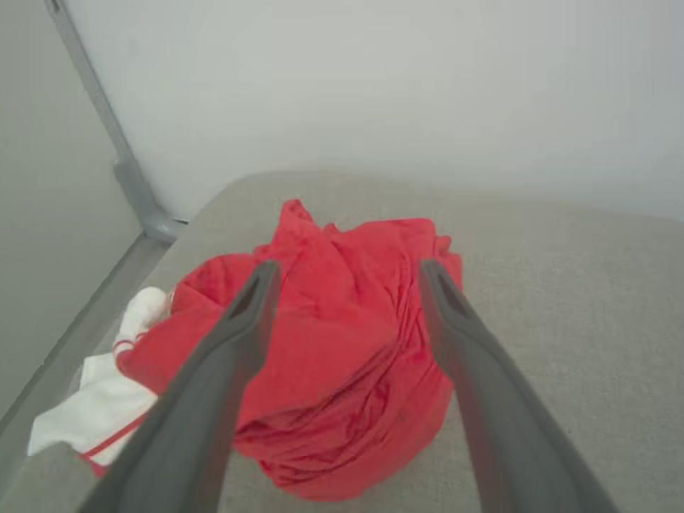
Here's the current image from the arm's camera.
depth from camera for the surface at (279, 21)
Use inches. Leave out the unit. 18.2
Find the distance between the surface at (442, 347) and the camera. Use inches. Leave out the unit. 3.2
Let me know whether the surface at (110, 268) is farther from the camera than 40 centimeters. Yes.
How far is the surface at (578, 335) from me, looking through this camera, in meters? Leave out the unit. 0.261
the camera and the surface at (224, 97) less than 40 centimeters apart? No.
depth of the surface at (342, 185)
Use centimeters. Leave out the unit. 41.9
